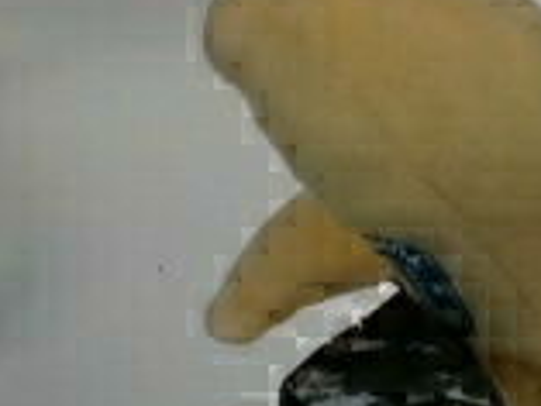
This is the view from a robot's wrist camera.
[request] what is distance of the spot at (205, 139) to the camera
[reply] 43.0 cm.
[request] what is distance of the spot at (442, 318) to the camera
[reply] 14.2 cm.
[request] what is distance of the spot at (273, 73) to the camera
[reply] 13.8 cm.
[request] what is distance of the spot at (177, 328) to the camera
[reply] 42.8 cm.
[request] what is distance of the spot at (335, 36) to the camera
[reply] 13.4 cm.
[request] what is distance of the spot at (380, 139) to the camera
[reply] 13.1 cm.
